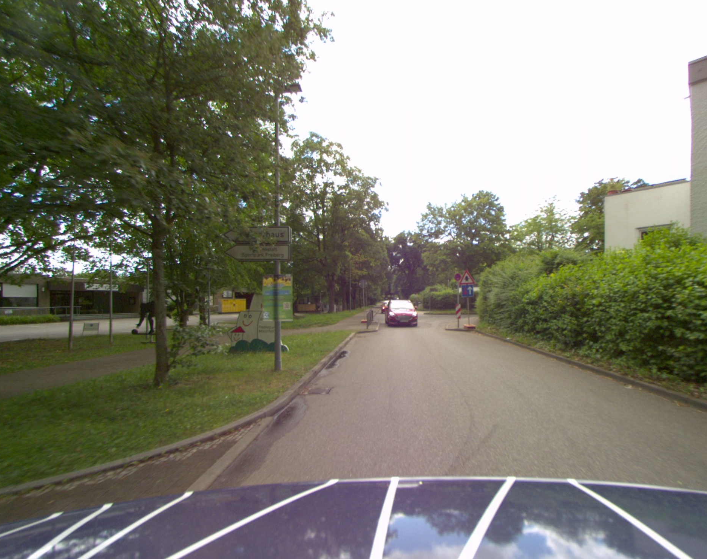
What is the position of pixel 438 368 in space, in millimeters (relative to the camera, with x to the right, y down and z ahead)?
(2085, 2149, 7961)

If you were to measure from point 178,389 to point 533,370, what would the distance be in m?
7.23

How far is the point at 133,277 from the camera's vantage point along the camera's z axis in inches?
908

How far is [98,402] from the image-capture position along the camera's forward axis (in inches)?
237

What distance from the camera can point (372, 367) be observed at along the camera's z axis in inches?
339

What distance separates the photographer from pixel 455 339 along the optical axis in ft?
43.9

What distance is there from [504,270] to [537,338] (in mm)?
5050

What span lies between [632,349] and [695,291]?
1.57 m

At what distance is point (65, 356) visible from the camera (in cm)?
1381

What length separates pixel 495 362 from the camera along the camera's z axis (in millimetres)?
8339

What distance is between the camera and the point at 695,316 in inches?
171

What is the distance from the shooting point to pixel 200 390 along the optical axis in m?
6.38

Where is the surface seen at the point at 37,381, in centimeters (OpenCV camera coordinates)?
(-739, 247, 904)

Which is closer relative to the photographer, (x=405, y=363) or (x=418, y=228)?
(x=405, y=363)

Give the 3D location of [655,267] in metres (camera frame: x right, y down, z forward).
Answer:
(5.89, -0.26, 6.02)

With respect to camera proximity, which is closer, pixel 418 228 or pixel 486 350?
pixel 486 350

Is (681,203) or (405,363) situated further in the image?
(681,203)

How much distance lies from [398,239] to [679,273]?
7140cm

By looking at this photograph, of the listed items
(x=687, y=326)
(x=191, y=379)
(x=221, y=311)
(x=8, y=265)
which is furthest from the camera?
(x=221, y=311)

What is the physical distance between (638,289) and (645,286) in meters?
0.23

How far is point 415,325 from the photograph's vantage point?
2165 centimetres

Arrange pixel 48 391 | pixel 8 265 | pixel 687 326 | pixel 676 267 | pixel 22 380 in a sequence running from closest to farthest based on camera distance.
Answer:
1. pixel 687 326
2. pixel 676 267
3. pixel 48 391
4. pixel 22 380
5. pixel 8 265

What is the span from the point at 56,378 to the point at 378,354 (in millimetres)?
8261
